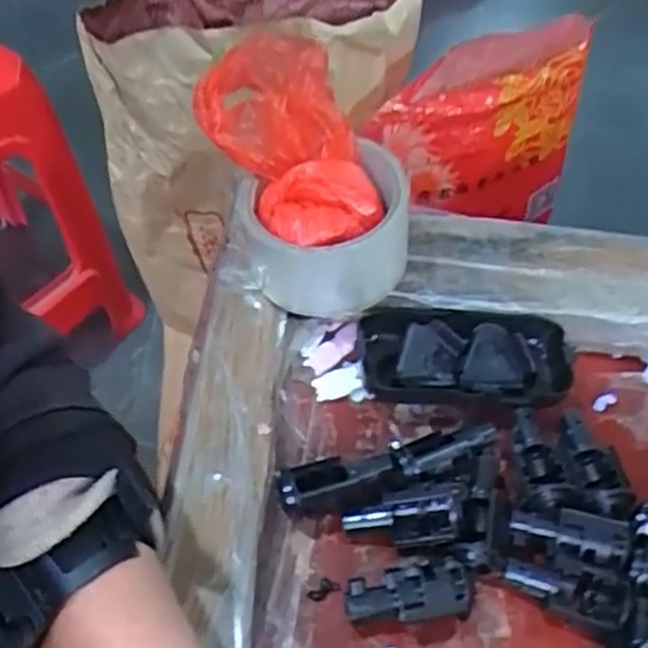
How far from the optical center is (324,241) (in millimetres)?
367

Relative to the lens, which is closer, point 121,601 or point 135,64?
point 121,601

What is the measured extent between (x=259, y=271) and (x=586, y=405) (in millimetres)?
190

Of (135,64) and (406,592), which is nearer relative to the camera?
(406,592)

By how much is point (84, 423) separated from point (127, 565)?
59mm

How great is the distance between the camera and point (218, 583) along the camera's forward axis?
1.031 ft

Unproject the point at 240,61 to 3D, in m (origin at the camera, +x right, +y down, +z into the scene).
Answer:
(-0.046, -0.145, 0.417)

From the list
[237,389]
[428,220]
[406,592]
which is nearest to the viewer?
[406,592]

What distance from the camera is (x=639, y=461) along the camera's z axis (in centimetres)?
39.1

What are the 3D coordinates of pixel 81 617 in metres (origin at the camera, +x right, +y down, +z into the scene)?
(-0.084, 0.102, 0.258)

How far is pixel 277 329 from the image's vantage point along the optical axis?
40.3 cm

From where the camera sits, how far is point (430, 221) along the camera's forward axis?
1.432 feet

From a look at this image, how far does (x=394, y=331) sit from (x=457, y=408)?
0.053 metres

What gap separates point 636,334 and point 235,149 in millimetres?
236

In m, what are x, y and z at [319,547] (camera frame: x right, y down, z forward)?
(-0.002, 0.103, 0.344)

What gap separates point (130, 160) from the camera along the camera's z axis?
0.848 metres

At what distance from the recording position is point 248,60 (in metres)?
0.412

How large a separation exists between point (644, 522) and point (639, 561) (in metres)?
0.019

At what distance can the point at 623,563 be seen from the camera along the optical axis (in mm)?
334

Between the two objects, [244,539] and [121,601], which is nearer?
[121,601]

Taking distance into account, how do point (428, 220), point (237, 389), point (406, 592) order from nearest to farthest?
1. point (406, 592)
2. point (237, 389)
3. point (428, 220)

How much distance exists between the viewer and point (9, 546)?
263 mm

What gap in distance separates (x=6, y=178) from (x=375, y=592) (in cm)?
121.0
